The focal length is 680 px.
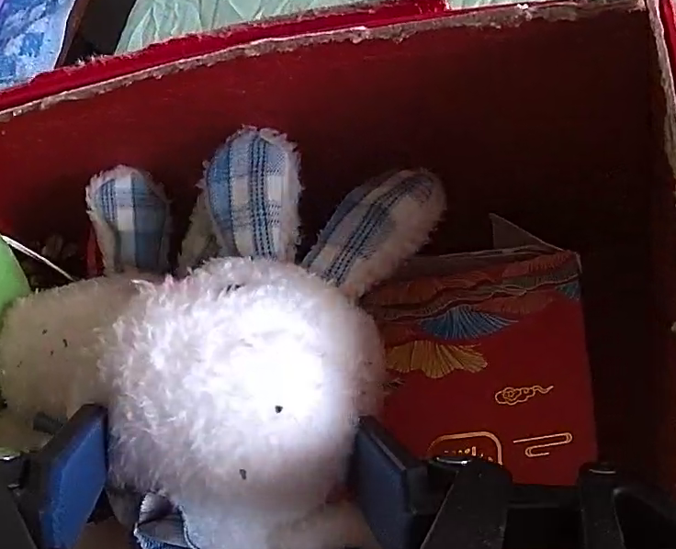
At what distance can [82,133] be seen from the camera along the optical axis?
0.702ft

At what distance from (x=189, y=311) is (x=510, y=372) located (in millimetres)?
104

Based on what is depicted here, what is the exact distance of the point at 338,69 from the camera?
0.17 meters

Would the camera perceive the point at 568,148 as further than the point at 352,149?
No

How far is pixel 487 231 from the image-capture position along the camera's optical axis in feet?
0.76

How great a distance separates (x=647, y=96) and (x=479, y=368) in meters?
0.09

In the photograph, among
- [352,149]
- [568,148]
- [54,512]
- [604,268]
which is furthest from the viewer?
[604,268]

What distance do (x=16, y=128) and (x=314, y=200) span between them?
0.350 ft

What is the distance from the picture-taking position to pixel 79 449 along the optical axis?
0.364ft

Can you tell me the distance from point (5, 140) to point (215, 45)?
0.325ft

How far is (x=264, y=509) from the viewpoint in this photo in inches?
5.41

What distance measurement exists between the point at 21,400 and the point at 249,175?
10.4cm

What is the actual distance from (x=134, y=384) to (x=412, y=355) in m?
0.10

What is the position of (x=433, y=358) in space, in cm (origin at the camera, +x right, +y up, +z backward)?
(3.0, -2.6, -21.0)

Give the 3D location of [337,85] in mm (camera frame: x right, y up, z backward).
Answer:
(1, 50, -176)

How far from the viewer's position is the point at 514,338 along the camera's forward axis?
202 millimetres

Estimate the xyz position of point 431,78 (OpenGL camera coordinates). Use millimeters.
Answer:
(24, 49, -168)

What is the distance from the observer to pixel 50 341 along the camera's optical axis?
0.632 feet

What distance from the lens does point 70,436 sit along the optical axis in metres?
0.11

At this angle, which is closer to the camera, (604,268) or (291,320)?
(291,320)

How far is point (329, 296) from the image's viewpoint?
14.7 centimetres

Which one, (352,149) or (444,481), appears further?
(352,149)

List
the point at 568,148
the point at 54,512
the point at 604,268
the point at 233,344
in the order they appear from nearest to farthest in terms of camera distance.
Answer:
the point at 54,512, the point at 233,344, the point at 568,148, the point at 604,268
